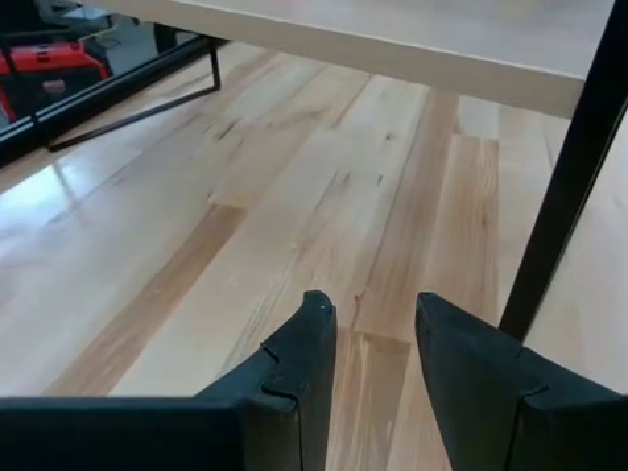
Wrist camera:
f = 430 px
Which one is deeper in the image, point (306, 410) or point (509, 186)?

point (509, 186)

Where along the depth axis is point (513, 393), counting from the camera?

0.058 m

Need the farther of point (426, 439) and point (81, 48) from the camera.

point (81, 48)

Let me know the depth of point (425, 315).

0.094 m

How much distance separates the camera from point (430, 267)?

0.234 m

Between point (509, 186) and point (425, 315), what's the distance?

0.226 m

